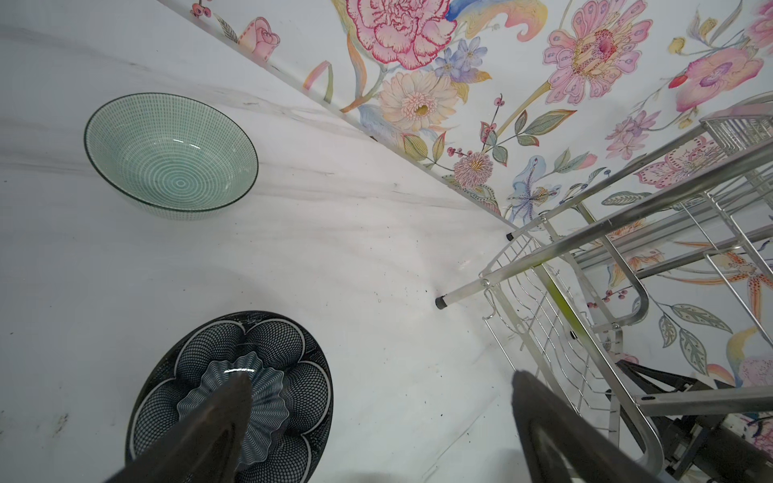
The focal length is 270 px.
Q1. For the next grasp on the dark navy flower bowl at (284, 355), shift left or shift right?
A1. left

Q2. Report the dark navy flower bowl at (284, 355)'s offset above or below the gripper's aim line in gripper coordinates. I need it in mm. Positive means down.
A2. 91

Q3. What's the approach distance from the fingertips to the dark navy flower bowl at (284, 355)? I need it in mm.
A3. 95

